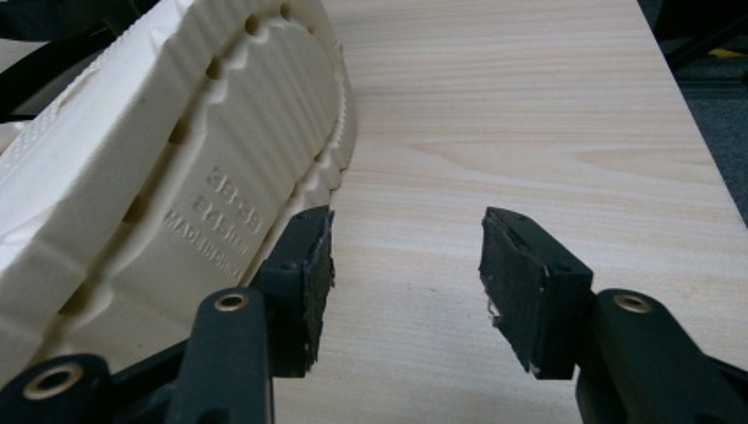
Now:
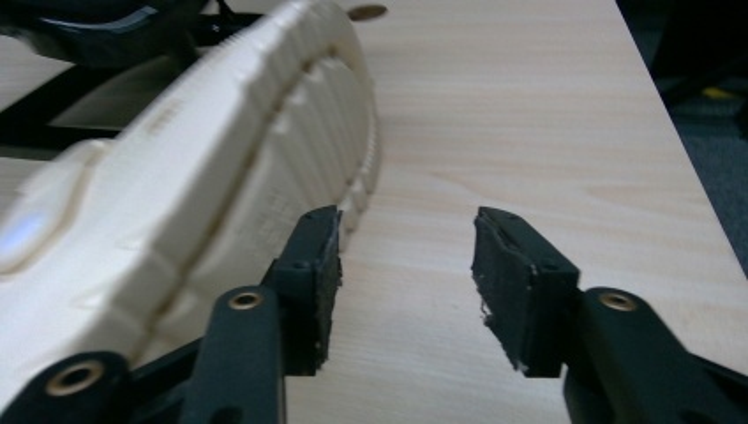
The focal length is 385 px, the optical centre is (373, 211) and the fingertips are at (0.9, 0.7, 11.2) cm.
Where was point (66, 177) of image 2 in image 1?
out of view
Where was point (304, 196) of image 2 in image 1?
[256, 175]
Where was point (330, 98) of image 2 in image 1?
[284, 63]
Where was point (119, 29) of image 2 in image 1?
out of view
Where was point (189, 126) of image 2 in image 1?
[98, 96]
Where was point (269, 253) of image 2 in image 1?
[214, 240]
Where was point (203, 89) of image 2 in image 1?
[118, 53]
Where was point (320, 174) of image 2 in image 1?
[276, 149]
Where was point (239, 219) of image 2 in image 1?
[169, 204]
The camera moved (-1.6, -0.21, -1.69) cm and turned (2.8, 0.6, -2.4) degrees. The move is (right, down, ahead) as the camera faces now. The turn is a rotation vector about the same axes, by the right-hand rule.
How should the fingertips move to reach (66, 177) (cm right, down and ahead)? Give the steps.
Same point in image 1: out of view, so can't triangulate
Depth by eye ≈ 13.0 cm
Right of the camera = (x - centre x) · depth / focal length = (66 - 373) · 13.0 / 385 = -10.4 cm
Down from the camera = (y - centre y) · depth / focal length = (177 - 211) · 13.0 / 385 = -1.1 cm
Offset = (right, down, depth) - fingertips = (-10.4, -1.1, 13.0) - (0.9, 0.7, 11.2) = (-11.3, -1.8, 1.8) cm
Would the fingertips close on that exact spot? no
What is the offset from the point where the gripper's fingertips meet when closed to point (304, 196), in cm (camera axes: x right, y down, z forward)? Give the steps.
Same point in image 1: (256, 175)
Lens distortion: small
With the camera's turn undone = (256, 175) rotated by (-2.8, -0.6, 2.4) degrees = (253, 189)
Parallax in x = 253 - 304 = -51 px
Pixels from centre = 253 - 373 = -120 px
Depth = (focal length · move right - pixels from centre · move ahead) / parallax = (385 · (-1.6) - (-120) · (-1.69)) / (-51) = (-616 - 202.8) / (-51) = -818.8 / (-51) = 16.1 cm
Right of the camera = (x - centre x) · depth / focal length = (304 - 373) · 16.1 / 385 = -2.9 cm
Down from the camera = (y - centre y) · depth / focal length = (196 - 211) · 16.1 / 385 = -0.6 cm
Offset = (right, down, depth) - fingertips = (-2.9, -0.6, 16.1) - (0.9, 0.7, 11.2) = (-3.8, -1.3, 4.9) cm
Would the fingertips close on that exact spot? no
